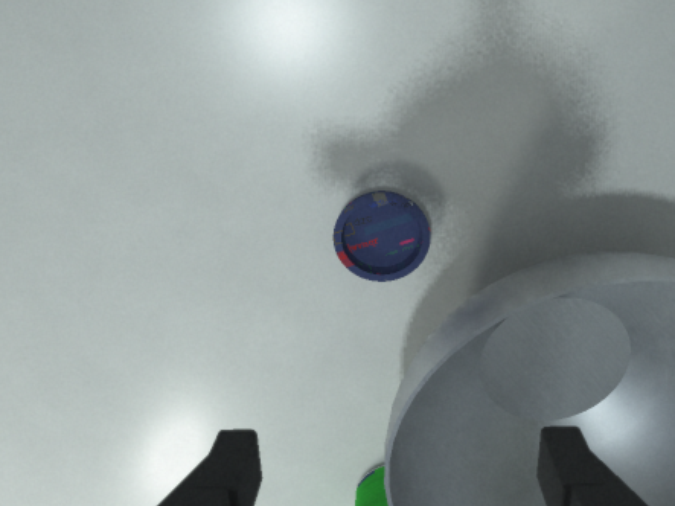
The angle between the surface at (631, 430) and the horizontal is 39 degrees.
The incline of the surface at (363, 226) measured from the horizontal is 0 degrees.
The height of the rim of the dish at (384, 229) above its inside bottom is 0.007 m.
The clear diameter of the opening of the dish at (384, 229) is 0.047 m.
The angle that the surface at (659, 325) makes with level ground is 34 degrees.
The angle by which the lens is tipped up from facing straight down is 26 degrees.
